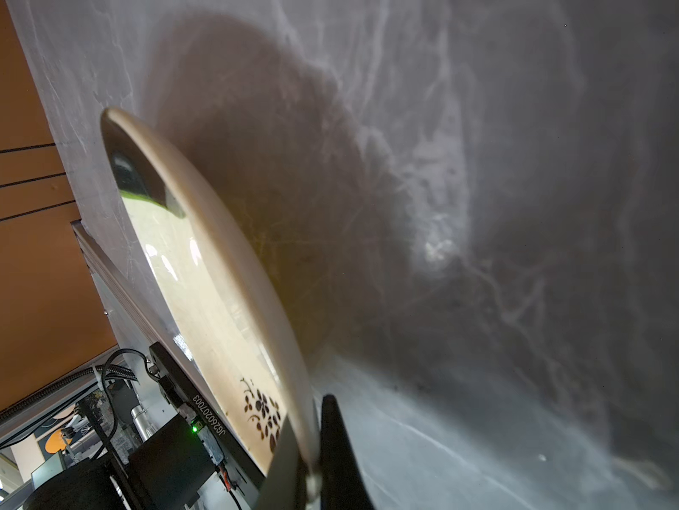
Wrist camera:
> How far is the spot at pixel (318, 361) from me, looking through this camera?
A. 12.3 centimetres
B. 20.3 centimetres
A. 12.3 centimetres
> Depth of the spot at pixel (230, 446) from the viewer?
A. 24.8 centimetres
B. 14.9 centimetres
A. 24.8 centimetres
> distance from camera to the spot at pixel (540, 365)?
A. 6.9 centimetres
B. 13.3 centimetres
A. 6.9 centimetres
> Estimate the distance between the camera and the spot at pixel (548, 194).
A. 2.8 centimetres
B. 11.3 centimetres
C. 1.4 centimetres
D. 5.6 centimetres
D. 5.6 centimetres
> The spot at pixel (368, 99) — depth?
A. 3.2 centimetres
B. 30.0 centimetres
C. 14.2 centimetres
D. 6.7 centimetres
D. 6.7 centimetres
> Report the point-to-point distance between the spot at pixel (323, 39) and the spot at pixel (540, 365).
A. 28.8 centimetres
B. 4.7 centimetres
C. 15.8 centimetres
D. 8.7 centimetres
D. 8.7 centimetres
